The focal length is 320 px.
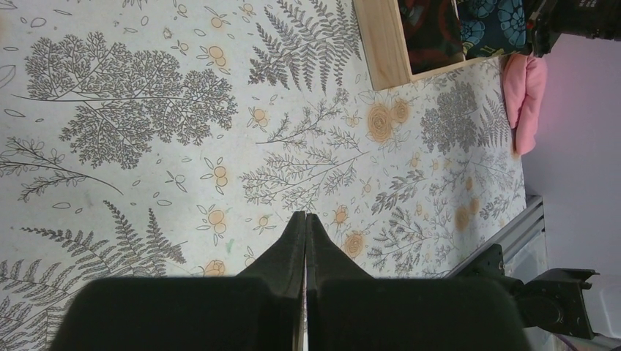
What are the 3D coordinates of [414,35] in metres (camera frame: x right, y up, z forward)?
(0.106, 0.148, 0.323)

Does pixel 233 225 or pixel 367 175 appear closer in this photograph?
pixel 233 225

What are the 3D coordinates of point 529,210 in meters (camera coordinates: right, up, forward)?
(0.432, -0.064, 0.619)

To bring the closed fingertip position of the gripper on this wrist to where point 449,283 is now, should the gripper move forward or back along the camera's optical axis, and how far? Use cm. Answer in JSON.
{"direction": "back", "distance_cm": 11.6}

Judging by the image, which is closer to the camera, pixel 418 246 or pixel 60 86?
pixel 60 86

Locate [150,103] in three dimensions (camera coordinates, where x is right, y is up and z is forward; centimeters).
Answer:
(-11.6, 5.4, 22.4)

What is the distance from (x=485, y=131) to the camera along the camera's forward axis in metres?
0.510

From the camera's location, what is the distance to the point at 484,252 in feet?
1.649

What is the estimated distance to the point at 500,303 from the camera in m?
0.032

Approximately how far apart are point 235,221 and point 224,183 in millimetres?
33

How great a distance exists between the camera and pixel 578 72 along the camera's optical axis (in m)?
0.555

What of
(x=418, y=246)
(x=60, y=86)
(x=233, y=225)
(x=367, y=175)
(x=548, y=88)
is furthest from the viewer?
(x=548, y=88)

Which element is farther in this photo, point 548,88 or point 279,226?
point 548,88

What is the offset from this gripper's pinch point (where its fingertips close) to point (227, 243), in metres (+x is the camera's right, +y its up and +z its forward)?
(-0.068, -0.035, 0.110)

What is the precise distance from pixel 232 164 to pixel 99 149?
0.093 meters

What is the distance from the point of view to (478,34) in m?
0.387

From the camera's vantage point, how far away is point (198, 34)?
0.243m

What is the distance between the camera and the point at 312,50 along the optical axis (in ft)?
1.004

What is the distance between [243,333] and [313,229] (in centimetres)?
8.7

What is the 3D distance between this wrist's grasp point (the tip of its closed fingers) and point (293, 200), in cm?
14.7

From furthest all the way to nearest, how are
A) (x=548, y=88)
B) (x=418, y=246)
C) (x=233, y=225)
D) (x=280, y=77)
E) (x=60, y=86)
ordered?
(x=548, y=88), (x=418, y=246), (x=280, y=77), (x=233, y=225), (x=60, y=86)

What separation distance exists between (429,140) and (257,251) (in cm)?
27.6

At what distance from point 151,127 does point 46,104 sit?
59 millimetres

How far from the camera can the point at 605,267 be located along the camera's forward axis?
23.97 inches

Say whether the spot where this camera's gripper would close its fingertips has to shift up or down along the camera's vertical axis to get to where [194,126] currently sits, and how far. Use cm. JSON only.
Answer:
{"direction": "up", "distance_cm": 5.9}

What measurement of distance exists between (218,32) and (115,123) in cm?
10.7

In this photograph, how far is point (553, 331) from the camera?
1.199 feet
